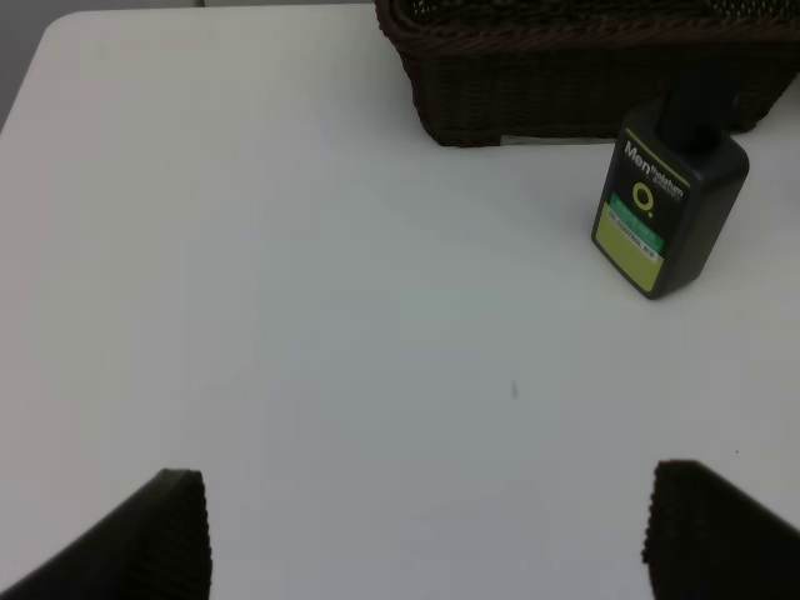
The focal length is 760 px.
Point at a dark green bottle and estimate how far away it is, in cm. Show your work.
Position in the image: (668, 206)
Endpoints: (614, 149), (733, 205)
Size in pixels = sqrt((733 - 614)**2 + (205 - 149)**2) = 132 px
True size ~ 6.5 cm
Depth = focal length * true size / size in pixels = 760 * 6.5 / 132 = 37.4 cm
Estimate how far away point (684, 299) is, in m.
0.438
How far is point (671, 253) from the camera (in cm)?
39.9
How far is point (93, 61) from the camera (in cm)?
58.4
